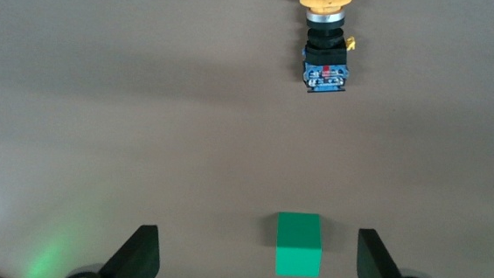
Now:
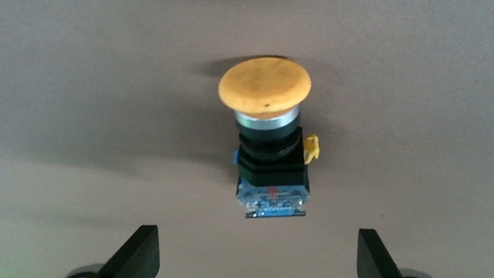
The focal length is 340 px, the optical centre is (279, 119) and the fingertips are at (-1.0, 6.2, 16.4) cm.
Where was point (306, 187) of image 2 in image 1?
[346, 67]
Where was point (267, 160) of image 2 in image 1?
[323, 47]
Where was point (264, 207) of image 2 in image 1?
[320, 83]
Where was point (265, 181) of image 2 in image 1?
[321, 61]
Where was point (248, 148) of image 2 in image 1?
[314, 38]
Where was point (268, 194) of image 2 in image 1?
[323, 72]
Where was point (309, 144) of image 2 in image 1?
[348, 42]
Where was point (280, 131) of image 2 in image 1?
[335, 24]
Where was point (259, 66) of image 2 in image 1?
out of view
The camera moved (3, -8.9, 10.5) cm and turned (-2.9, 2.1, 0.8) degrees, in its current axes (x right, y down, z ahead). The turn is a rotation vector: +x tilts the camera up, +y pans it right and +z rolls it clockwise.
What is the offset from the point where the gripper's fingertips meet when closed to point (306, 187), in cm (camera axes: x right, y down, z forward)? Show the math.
Same point in image 1: (346, 67)
Lens distortion: small
With the camera's turn undone = (346, 67) rotated by (2.9, -2.1, -0.8) degrees = (333, 49)
Disparity in y = 49 - 187 = -138 px
Pixels from centre = 49 - 119 = -70 px
Depth = (focal length * move down - pixels from centre * move ahead) / disparity = (340 * (-8.9) - (-70) * 10.5) / (-138) = (-3026 - (-735)) / (-138) = -2291 / (-138) = 16.6 cm
Right of the camera = (x - centre x) * depth / focal length = (306 - 279) * 16.6 / 340 = 1.3 cm
Down from the camera = (y - centre y) * depth / focal length = (187 - 119) * 16.6 / 340 = 3.3 cm
Offset = (right, down, depth) - fingertips = (1.3, 3.3, 16.6) - (-1.0, 6.2, 16.4) = (2.3, -2.9, 0.2) cm
Is that point where the fingertips would close? no
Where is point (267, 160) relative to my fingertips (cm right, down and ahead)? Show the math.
Same point in image 1: (323, 47)
Lens distortion: small
With the camera's turn undone = (323, 47) rotated by (2.9, -2.1, -0.8) degrees = (310, 29)
Disparity in y = 29 - 160 = -131 px
Pixels from centre = 29 - 119 = -90 px
Depth = (focal length * move down - pixels from centre * move ahead) / disparity = (340 * (-8.9) - (-90) * 10.5) / (-131) = (-3026 - (-945)) / (-131) = -2081 / (-131) = 15.9 cm
Right of the camera = (x - centre x) * depth / focal length = (267 - 279) * 15.9 / 340 = -0.6 cm
Down from the camera = (y - centre y) * depth / focal length = (160 - 119) * 15.9 / 340 = 1.9 cm
Offset = (right, down, depth) - fingertips = (-0.6, 1.9, 15.9) - (-1.0, 6.2, 16.4) = (0.4, -4.3, -0.5) cm
Is that point where the fingertips would close? no
